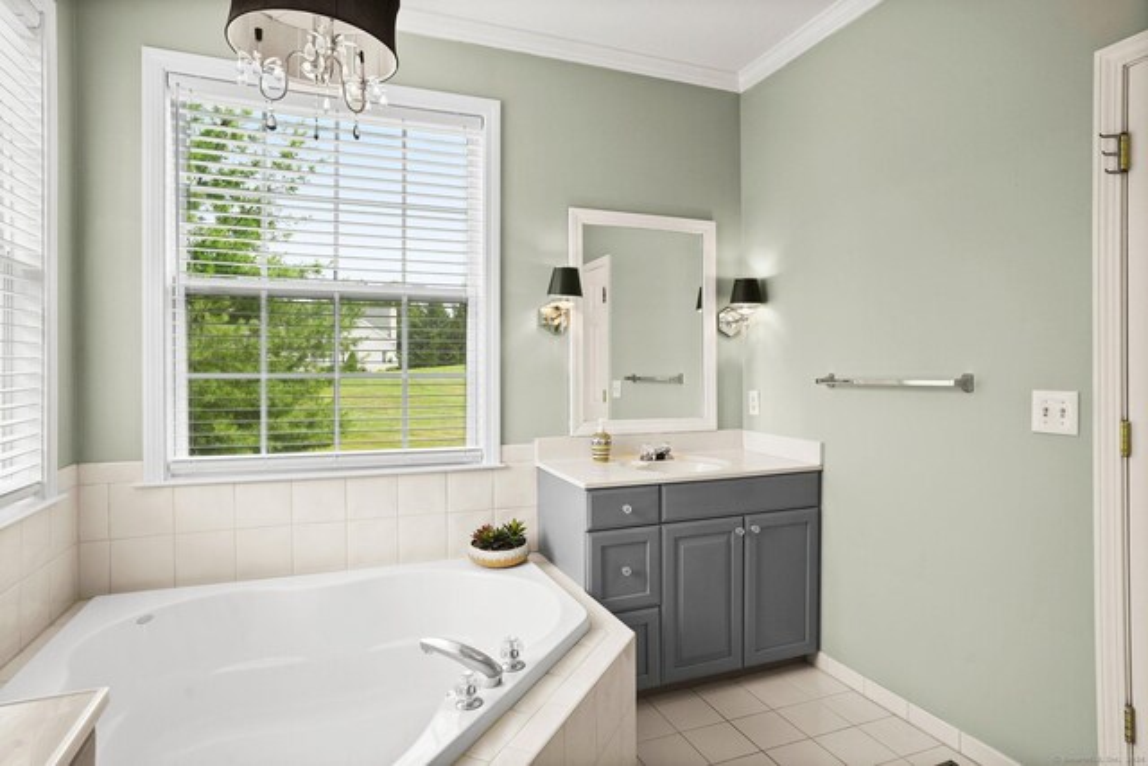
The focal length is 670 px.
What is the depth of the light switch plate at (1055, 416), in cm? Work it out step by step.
Opposite edges: (1031, 412), (1079, 412)
Actual span ≈ 13.3 cm
Span in the image = 1079 − 1031 = 48 px
Depth = focal length × actual span ÷ span in the image = 670 × 13.3 ÷ 48 = 185.6 cm
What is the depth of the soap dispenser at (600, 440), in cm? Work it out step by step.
Opposite edges: (601, 418), (601, 462)
Actual span ≈ 18.5 cm
Span in the image = 462 − 418 = 44 px
Depth = focal length × actual span ÷ span in the image = 670 × 18.5 ÷ 44 = 281.7 cm
